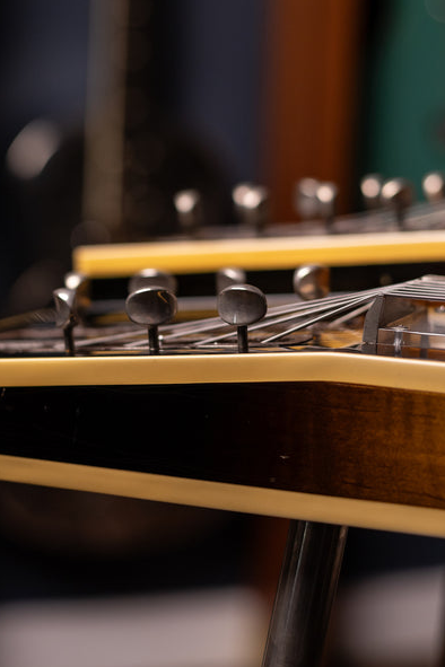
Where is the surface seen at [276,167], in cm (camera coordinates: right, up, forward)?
(10, 30, 216)

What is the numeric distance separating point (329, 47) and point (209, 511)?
85cm

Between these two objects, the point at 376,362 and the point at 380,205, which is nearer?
the point at 376,362

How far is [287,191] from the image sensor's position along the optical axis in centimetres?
218

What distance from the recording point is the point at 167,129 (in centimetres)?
208

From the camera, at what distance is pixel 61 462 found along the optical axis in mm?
701

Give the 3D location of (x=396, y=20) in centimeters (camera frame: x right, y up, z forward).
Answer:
(32, 58, 225)

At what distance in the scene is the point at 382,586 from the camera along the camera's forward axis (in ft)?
7.94

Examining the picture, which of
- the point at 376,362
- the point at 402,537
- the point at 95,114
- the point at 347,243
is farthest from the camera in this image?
the point at 402,537

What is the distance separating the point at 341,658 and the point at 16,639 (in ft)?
1.94

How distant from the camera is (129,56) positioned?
2032mm

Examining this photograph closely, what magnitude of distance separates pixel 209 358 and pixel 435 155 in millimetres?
1657

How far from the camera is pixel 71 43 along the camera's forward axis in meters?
2.11

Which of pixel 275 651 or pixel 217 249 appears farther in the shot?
pixel 217 249

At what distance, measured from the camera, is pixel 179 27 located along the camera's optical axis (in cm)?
217

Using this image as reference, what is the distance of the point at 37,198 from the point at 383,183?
1.07 m

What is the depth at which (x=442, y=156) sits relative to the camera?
2235mm

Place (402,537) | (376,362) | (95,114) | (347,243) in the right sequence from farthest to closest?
1. (402,537)
2. (95,114)
3. (347,243)
4. (376,362)

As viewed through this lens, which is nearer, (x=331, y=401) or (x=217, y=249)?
(x=331, y=401)

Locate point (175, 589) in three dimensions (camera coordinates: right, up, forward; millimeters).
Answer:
(-88, -477, 2287)

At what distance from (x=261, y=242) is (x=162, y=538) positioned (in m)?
1.29

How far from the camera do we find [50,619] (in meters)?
2.21

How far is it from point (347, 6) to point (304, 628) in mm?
1630
